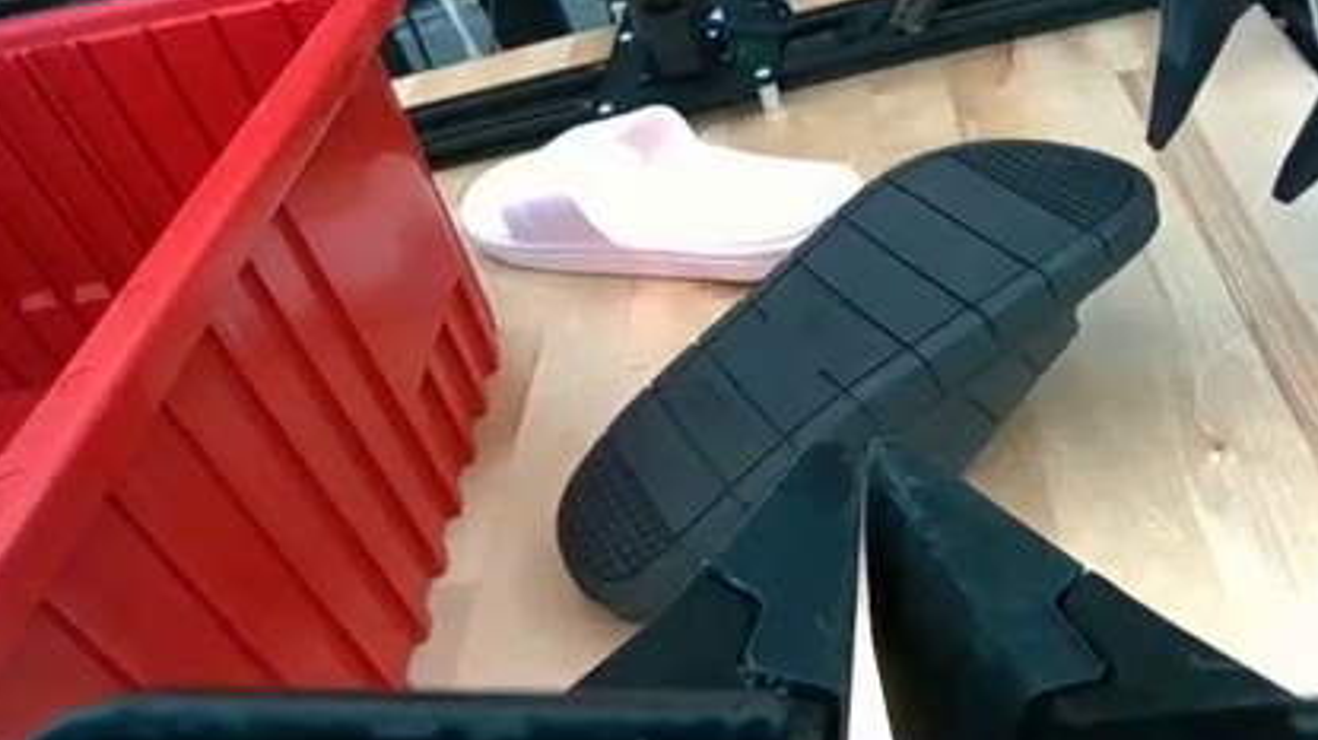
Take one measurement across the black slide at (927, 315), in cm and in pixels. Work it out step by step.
Actual size ≈ 25.8 cm
Endpoints: (607, 607), (1103, 156)
Apparent size = √((1103 - 607)² + (607 - 156)²) = 670 px
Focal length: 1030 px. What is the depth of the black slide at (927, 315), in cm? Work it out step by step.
Depth = focal length × actual size / apparent size = 1030 × 25.8 / 670 = 39.7 cm
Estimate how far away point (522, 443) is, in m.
0.489
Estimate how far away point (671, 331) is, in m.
0.525
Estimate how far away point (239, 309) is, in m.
0.312
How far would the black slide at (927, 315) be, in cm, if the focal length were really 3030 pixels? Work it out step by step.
Depth = focal length × actual size / apparent size = 3030 × 25.8 / 670 = 116.7 cm
